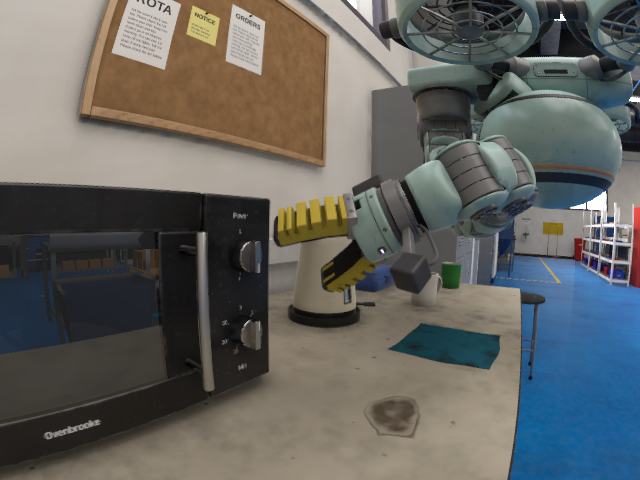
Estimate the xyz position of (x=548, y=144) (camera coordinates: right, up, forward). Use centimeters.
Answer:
(38.4, 16.0, 43.6)

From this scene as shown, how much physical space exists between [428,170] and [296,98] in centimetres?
92.5

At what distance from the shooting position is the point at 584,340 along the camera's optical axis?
2.445 m

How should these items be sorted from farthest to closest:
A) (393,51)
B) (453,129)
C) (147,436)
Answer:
(393,51) > (453,129) > (147,436)

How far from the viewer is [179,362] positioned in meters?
0.323

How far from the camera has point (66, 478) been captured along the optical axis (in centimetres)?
17.7

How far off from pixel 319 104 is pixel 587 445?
83.95 inches

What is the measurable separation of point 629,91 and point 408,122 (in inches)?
44.95

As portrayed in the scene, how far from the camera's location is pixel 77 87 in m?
0.497

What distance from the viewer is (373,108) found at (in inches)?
62.84

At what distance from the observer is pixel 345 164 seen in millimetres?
1411

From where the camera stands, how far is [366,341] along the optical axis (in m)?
0.632

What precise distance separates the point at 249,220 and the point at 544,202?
1.795ft

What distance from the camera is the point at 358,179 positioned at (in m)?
1.518

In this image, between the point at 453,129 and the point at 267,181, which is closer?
the point at 453,129

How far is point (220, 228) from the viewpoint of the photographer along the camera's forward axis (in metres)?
0.368

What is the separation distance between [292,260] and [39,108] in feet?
2.803

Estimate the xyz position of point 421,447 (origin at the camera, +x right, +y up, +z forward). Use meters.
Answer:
(0.111, -0.226, 0.292)

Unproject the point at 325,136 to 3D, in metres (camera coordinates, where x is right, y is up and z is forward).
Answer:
(0.021, 0.404, 1.227)

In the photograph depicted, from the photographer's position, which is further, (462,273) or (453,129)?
(462,273)

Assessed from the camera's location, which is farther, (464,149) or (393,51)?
(393,51)

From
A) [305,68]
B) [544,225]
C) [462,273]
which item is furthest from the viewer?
[544,225]

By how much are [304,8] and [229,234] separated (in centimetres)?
117.5
